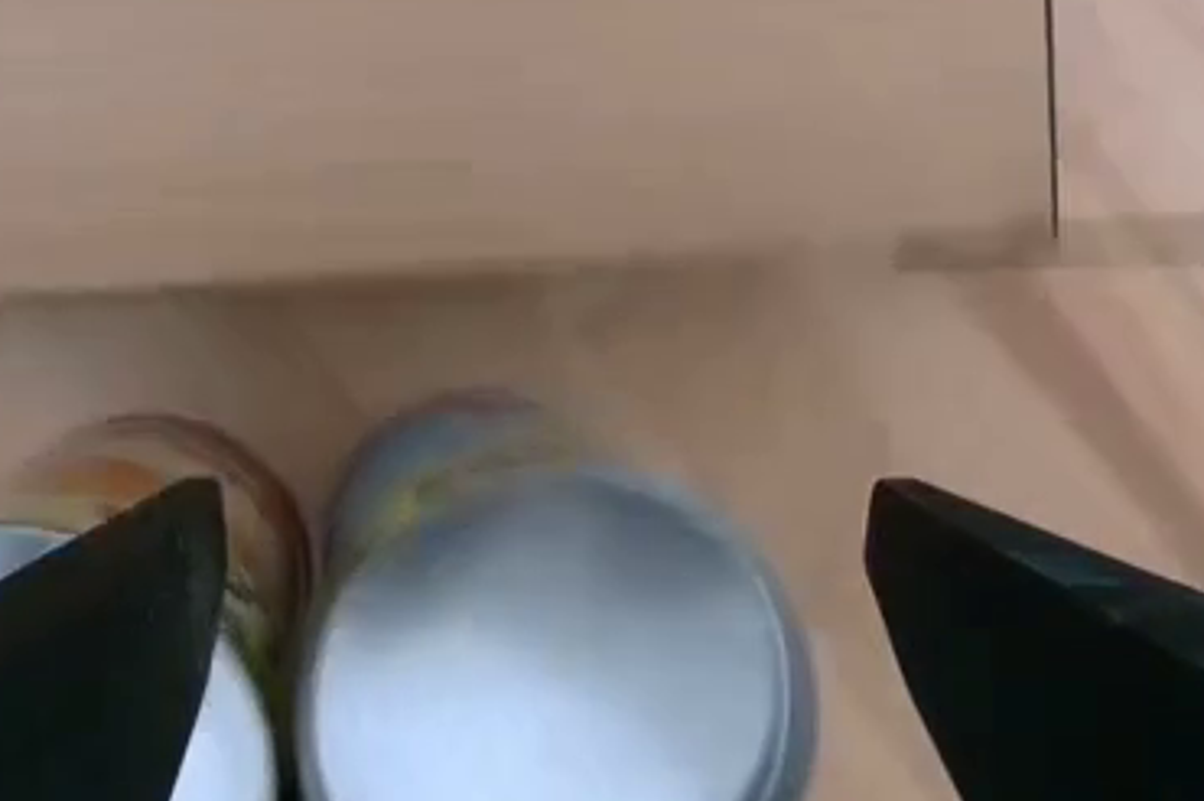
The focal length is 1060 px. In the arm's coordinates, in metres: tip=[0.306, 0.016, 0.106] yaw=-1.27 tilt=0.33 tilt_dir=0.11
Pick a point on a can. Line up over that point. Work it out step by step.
Can: at (135, 454)
Spot straight below the gripper: (540, 477)
Offset right in the picture ≈ -0.065 m
Offset up in the picture ≈ -0.007 m, after correcting for the viewing angle (in raw pixels, the point is above the landing spot)
Picture right, in the arm's axes = (cos(yaw), sin(yaw)) = (cos(-1.27), sin(-1.27)) = (0.296, -0.955)
Picture up, in the arm's axes = (-sin(yaw), cos(yaw)) = (0.955, 0.296)
Move = offset right × picture right + offset up × picture up = -0.065 × (0.296, -0.955) + (-0.007) × (0.955, 0.296) = (-0.026, 0.060) m
Target = tip + move = (0.306, 0.016) + (-0.026, 0.060) = (0.280, 0.076) m
Length of the move = √((-0.026)² + 0.060²) = 0.065 m
Lined up before the move (within 0.02 m)? 0.065 ≥ 0.02, so no
